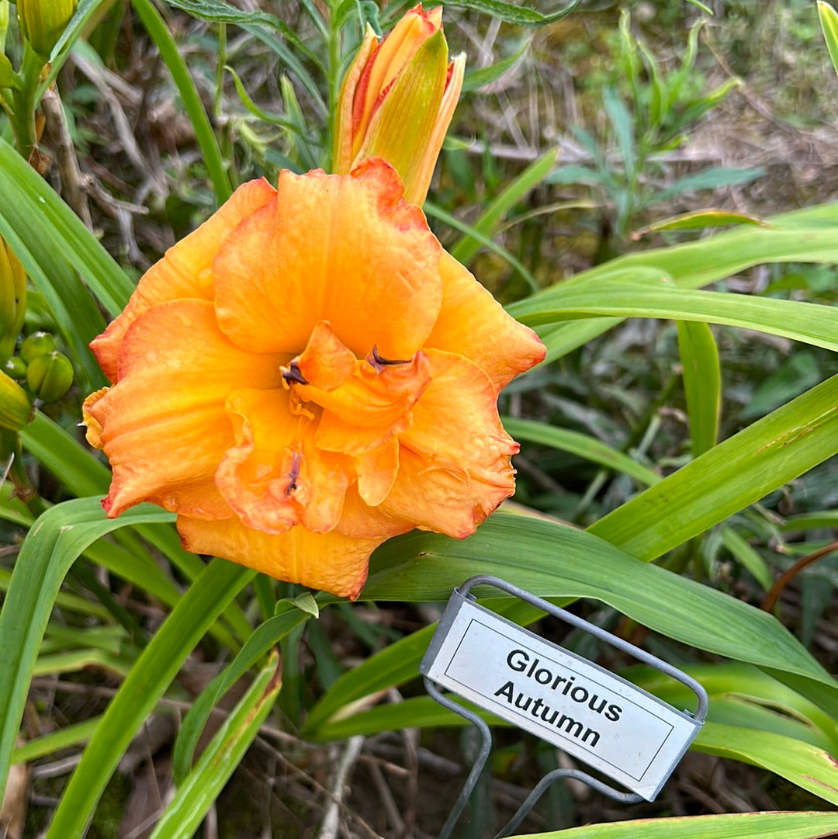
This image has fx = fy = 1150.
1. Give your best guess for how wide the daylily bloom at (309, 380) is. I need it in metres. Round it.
Roughly 0.13 m
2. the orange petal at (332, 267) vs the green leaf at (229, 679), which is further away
The green leaf
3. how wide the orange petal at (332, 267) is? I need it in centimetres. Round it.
Roughly 6 cm
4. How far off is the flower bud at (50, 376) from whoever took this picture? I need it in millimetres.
Roughly 381 mm
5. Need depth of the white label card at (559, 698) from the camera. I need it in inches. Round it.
Roughly 14 in
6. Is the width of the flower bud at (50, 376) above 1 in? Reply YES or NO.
NO
